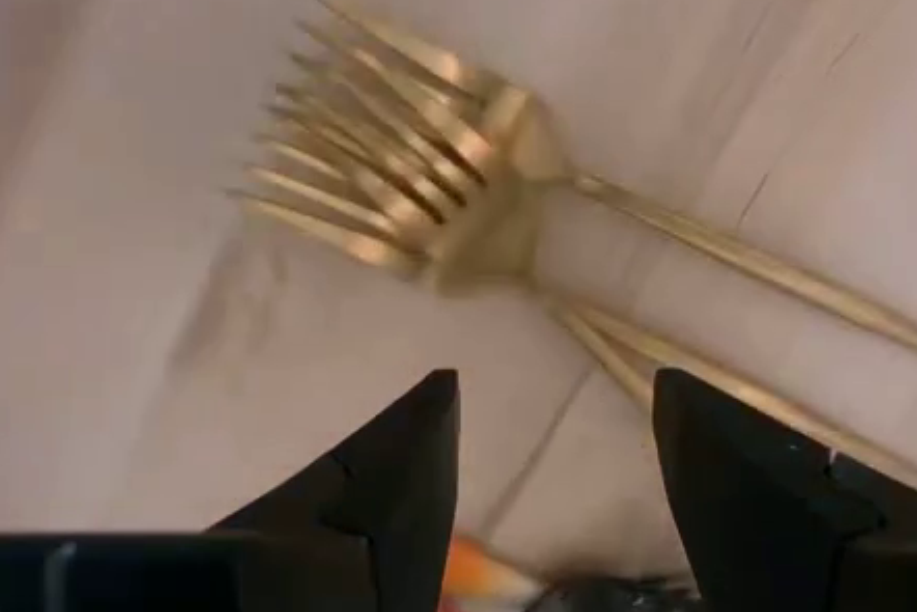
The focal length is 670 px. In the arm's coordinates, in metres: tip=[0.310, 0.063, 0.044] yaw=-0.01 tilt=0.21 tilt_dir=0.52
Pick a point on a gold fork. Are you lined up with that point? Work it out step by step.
Gold fork: pixel (455, 94)
Where the gripper would land: (506, 299)
Error right in the image ≈ -0.011 m
Error up in the image ≈ 0.047 m
Image right, in the arm's axes = (cos(yaw), sin(yaw)) = (cos(-0.01), sin(-0.01)) = (1.000, -0.010)
Image up, in the arm's axes = (-sin(yaw), cos(yaw)) = (0.010, 1.000)
Move = error right * image right + error up * image up = -0.011 * (1.000, -0.010) + 0.047 * (0.010, 1.000) = (-0.011, 0.047) m
Target = tip + move = (0.310, 0.063) + (-0.011, 0.047) = (0.299, 0.110) m
Distance to move = sqrt((-0.011)^2 + 0.047^2) = 0.048 m
Lined up (within 0.02 m)? 0.048 >= 0.02, so no
